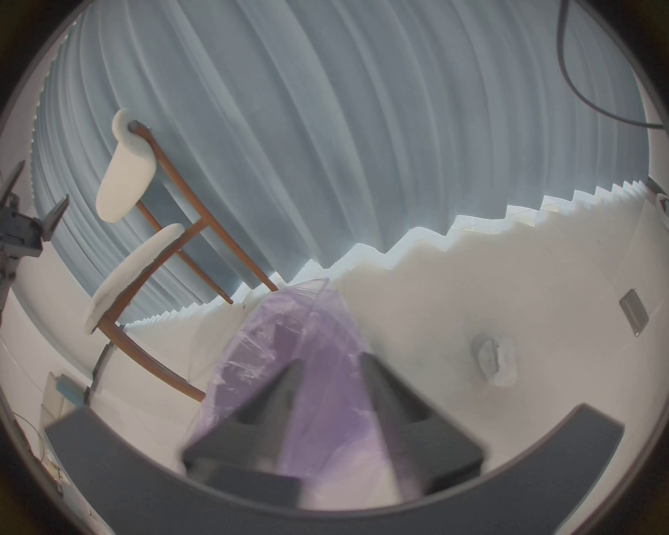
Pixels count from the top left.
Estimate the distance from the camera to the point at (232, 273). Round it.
0.77 metres

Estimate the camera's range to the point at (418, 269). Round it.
0.52 metres

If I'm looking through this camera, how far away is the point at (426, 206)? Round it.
0.52 metres

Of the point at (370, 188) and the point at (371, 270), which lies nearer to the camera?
the point at (370, 188)

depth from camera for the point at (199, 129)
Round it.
0.36 metres

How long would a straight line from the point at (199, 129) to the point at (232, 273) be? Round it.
0.59 metres

